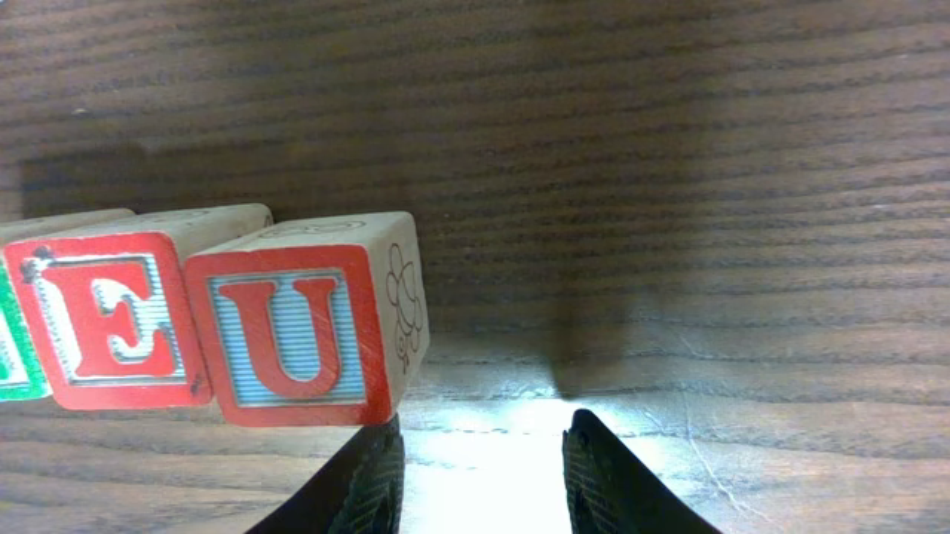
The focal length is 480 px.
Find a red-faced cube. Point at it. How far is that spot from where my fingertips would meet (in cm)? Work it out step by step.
Where the fingertips would meet: at (473, 437), depth ≈ 9.5 cm
Red-faced cube: at (308, 297), depth ≈ 7.3 cm
Ahead = object depth − fingertip depth = 7.3 − 9.5 = -2.2 cm
Right of the fingertips ≈ -2.5 cm
Down from the fingertips ≈ -2.9 cm
Total distance = √(ahead² + right² + down²) = √((-2.2)² + (-2.5)² + (-2.9)²) = 4.4 cm
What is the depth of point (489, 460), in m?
0.112
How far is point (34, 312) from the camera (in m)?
0.078
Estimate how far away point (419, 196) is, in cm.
9.7
